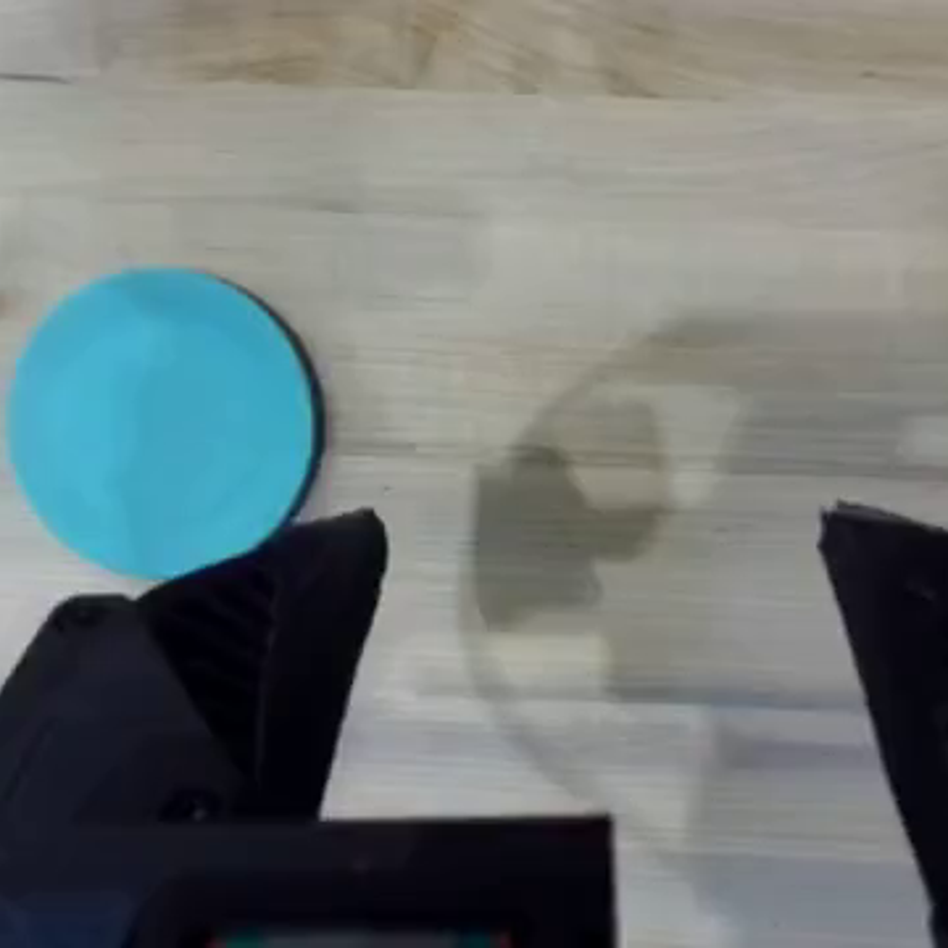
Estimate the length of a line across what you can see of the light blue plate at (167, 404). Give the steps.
Physical size ≈ 11.7 cm
Edge pixels: (17, 470), (307, 366)
Apparent size = sqrt((307 - 17)^2 + (470 - 366)^2) = 308 px
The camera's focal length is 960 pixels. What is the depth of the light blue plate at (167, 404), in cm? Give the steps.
Distance = focal length * physical size / apparent size = 960 * 11.7 / 308 = 36.5 cm
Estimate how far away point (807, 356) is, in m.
0.357
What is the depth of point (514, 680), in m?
0.366
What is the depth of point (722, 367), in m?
0.358
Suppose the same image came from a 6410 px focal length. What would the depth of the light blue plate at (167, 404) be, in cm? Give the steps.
Distance = focal length * physical size / apparent size = 6410 * 11.7 / 308 = 243.5 cm
